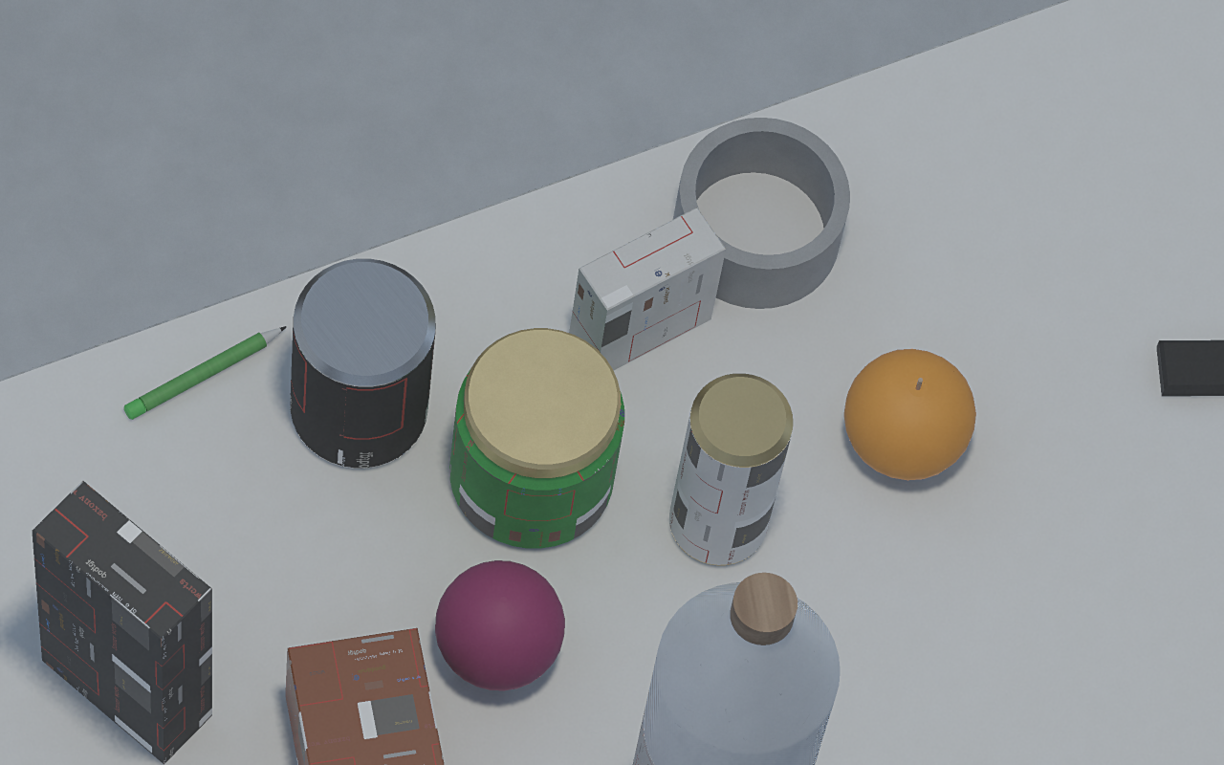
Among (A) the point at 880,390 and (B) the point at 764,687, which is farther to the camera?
(A) the point at 880,390

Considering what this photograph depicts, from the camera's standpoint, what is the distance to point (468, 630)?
2.510m

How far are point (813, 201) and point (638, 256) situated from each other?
157 mm

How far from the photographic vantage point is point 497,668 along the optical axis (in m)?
2.513

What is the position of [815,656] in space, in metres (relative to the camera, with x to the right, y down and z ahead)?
(0.096, 0.129, 2.299)

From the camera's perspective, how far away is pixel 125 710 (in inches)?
98.64

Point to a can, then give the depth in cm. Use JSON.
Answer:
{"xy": [730, 469], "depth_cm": 248.8}

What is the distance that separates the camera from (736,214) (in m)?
2.694

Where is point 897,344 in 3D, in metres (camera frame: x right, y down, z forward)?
(0.156, -0.021, 2.667)

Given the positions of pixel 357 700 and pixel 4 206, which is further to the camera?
pixel 4 206

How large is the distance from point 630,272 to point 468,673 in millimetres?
232

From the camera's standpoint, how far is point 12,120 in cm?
351.6

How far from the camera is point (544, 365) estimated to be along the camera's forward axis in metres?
2.532

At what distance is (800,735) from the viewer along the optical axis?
7.577 feet

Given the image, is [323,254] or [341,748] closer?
[341,748]

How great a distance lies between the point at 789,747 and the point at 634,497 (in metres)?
0.331

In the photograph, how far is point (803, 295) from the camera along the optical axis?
2673mm

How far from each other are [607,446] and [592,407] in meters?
0.022

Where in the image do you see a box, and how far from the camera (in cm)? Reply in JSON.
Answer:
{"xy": [648, 290], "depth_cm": 257.6}
